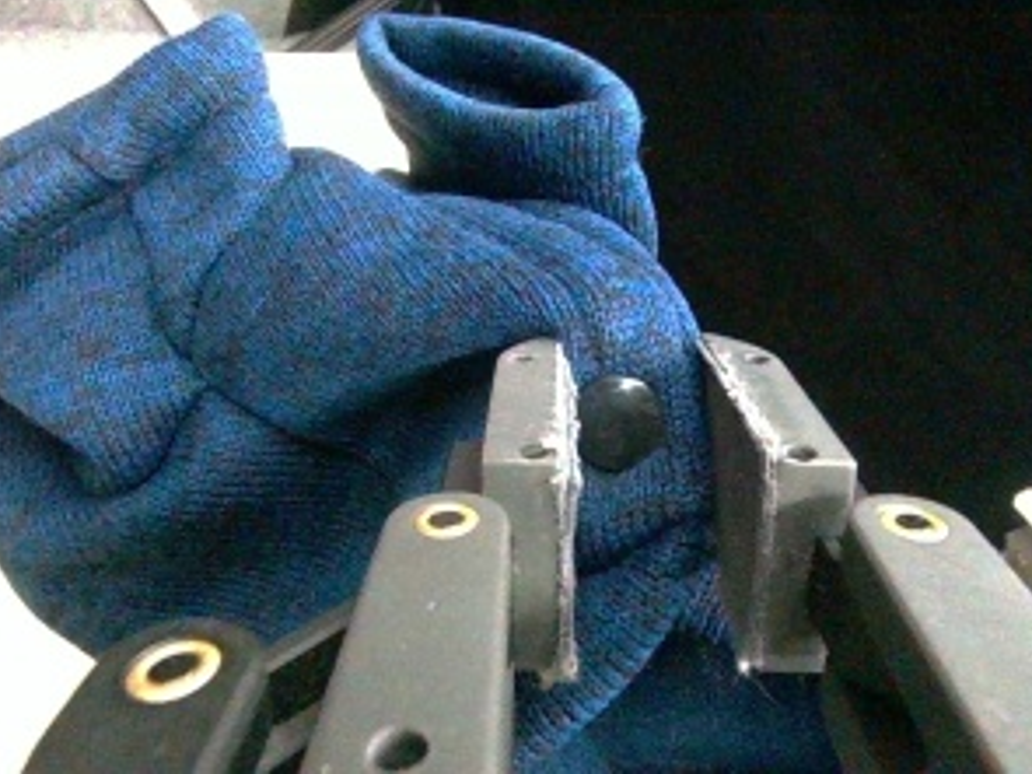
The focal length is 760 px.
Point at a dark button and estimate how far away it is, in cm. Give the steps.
Location: (617, 418)
Opposite edges: (618, 375), (624, 470)
Size in the image = √((624 - 618)² + (470 - 375)²) = 95 px
Real size ≈ 1.3 cm
Depth = focal length · real size / size in the image = 760 · 1.3 / 95 = 10.4 cm
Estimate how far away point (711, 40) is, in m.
1.318
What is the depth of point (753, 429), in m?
0.084
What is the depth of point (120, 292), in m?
0.124
